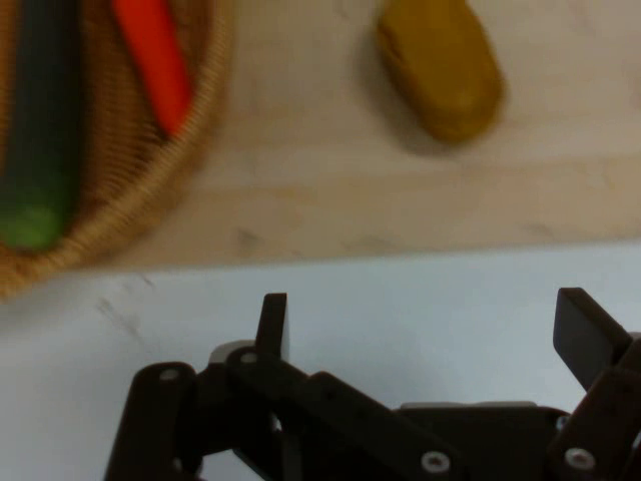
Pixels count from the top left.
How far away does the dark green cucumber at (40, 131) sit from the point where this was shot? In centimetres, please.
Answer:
33.0 centimetres
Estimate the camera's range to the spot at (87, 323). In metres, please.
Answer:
0.354 metres
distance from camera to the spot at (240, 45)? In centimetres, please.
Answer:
39.3 centimetres
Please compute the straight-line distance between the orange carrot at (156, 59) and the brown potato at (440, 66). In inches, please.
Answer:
6.6 inches
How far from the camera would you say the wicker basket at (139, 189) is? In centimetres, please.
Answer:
32.2 centimetres
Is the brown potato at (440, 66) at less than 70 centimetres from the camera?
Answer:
Yep
